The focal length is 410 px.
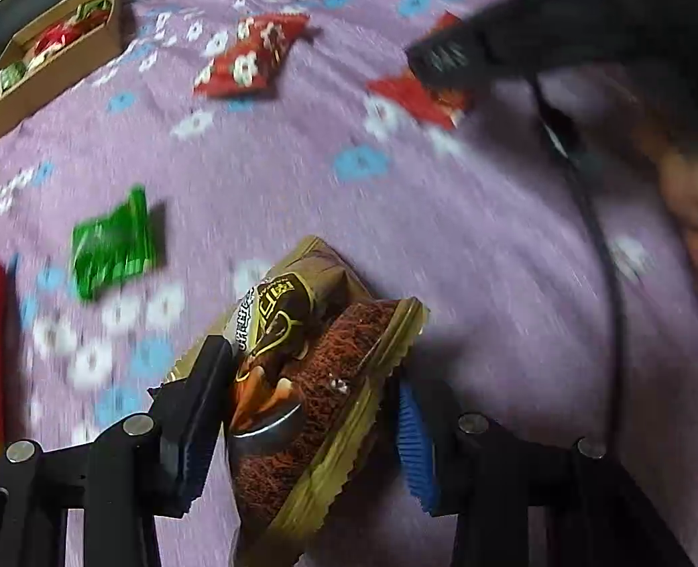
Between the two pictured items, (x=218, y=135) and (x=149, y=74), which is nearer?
(x=218, y=135)

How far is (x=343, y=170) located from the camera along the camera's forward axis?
0.589 feet

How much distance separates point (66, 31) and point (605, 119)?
0.561 metres

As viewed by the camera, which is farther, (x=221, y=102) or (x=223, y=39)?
(x=223, y=39)

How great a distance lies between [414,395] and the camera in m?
0.090

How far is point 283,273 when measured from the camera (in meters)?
0.117

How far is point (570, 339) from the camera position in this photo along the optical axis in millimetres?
123

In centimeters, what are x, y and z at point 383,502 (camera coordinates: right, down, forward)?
(1.2, 6.7, 11.4)

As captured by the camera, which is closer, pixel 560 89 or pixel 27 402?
pixel 27 402

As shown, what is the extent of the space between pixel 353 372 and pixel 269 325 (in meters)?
0.024

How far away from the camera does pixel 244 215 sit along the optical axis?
7.06 inches

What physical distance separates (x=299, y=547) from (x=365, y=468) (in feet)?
0.144

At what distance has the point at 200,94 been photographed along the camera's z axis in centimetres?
23.6

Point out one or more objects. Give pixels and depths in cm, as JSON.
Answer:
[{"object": "brown-and-gold foil snack packets", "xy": [305, 402], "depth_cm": 8.7}, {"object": "purple flowered tablecloth", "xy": [493, 268], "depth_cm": 14.2}, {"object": "green packet", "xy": [114, 245], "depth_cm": 16.9}]

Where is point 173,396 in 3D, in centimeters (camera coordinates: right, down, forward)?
(-3.7, 2.6, 8.2)

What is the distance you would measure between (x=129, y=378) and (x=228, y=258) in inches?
2.64

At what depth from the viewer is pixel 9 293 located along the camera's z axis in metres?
0.185

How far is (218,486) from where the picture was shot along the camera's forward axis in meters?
0.124
